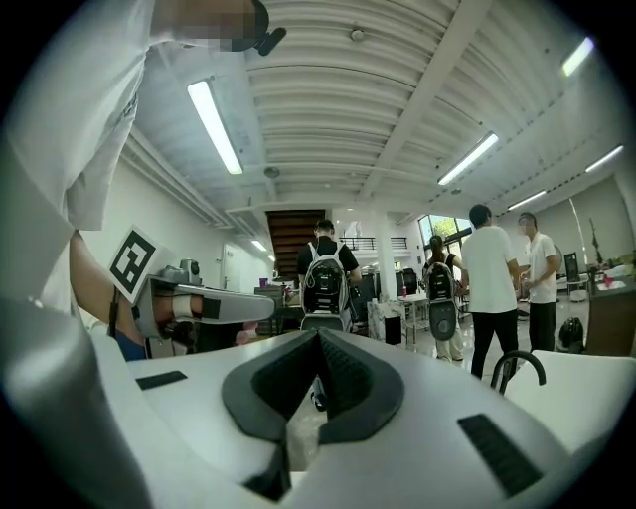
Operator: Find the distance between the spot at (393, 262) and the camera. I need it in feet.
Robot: 8.5 ft.
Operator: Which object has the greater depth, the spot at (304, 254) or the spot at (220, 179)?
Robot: The spot at (220, 179).
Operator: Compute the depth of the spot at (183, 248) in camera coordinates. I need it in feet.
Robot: 7.0 ft.
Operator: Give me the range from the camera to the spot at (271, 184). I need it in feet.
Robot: 7.2 ft.
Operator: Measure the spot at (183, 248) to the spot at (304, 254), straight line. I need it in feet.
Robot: 8.0 ft.
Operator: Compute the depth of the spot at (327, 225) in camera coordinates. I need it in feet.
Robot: 4.4 ft.
